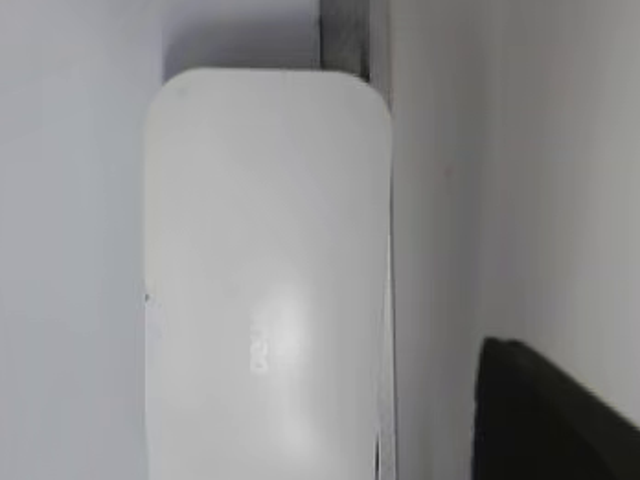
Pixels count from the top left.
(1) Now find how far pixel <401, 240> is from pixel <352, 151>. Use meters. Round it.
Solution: 0.04 m.
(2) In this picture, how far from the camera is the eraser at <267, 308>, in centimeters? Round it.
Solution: 24 cm.
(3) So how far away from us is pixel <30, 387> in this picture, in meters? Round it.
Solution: 0.28 m.
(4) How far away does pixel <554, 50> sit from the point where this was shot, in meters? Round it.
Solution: 0.25 m.
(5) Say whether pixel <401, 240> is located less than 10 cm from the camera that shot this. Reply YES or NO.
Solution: NO.
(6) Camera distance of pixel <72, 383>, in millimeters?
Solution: 276 mm.
